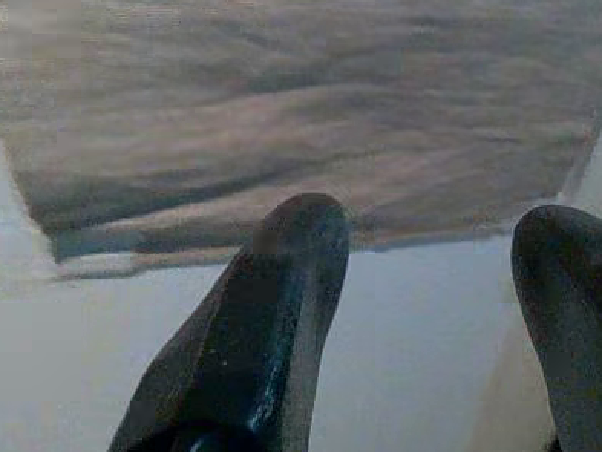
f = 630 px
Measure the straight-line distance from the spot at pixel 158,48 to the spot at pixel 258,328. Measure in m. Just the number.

0.239

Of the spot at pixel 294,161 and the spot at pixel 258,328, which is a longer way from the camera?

spot at pixel 294,161

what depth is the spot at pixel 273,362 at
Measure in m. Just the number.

0.064

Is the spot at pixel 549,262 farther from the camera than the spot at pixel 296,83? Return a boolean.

false

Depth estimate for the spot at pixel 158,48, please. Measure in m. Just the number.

0.281

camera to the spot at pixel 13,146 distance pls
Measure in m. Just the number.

0.300

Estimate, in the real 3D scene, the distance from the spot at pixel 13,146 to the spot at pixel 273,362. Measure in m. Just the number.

0.273

